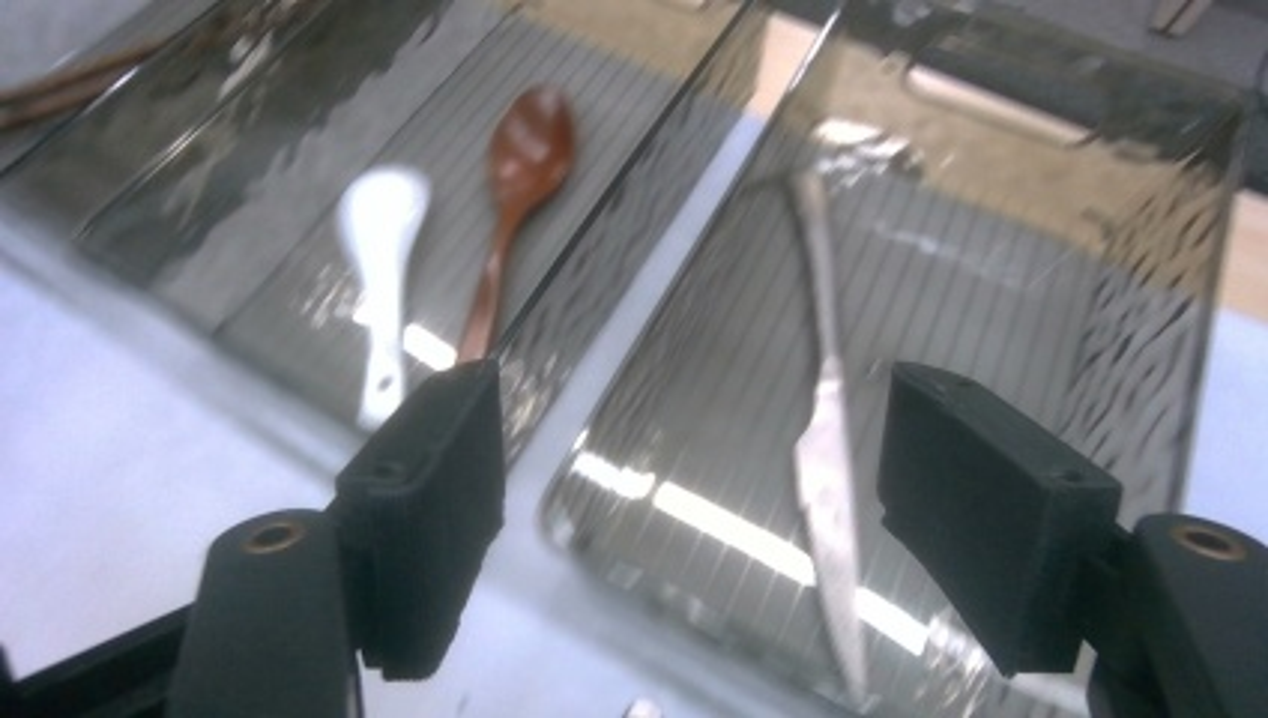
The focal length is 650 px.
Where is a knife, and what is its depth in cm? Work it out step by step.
Pixel: (826, 471)
Opposite edges: (795, 445), (846, 440)
Span in pixels = √((846 − 795)² + (445 − 440)²) = 51 px
Physical span ≈ 2.0 cm
Depth = focal length × physical span ÷ span in pixels = 650 × 2.0 ÷ 51 = 25.5 cm
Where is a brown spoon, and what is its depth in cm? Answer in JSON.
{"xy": [530, 148], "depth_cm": 30.1}
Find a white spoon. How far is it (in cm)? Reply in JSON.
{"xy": [384, 201], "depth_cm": 29.3}
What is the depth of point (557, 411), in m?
0.270
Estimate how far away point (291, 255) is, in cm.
30.2
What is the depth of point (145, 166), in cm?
26.9
